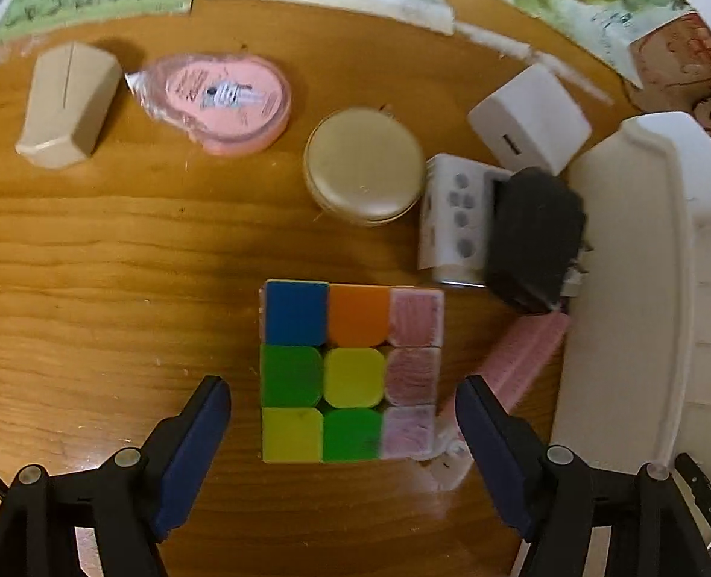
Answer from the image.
Q1. Give me the range from the camera to the spot at (249, 182). Measure in cm. A rough figure will do. Digits only.
A1. 15

Q2. How far is the spot at (497, 532) from me, looking through this camera (cm)? A rough figure will do. Digits only.
A2. 18

Q3. Please compare the spot at (501, 468) and the spot at (172, 576) and say which is nearer to the camera.
A3. spot at (501, 468)

Q4. Are the camera and the spot at (106, 44) separated by more than 9 centimeters?
A4. yes

Q5. What's the camera's distance to the spot at (283, 553) (cm)? A rough figure will do. Digits only.
A5. 15

Q6. How far is the spot at (236, 132) to the spot at (172, 576) (cm)? A rough figure will do. Digits only.
A6. 22

Q7. Could you estimate how far the spot at (236, 132) is from the camera (cm)? A rough figure will do. Digits only.
A7. 13

Q8. Length of the straight line joining the spot at (106, 44) and the spot at (283, 553) (cm)? A rough figure will do. Digits only.
A8. 28

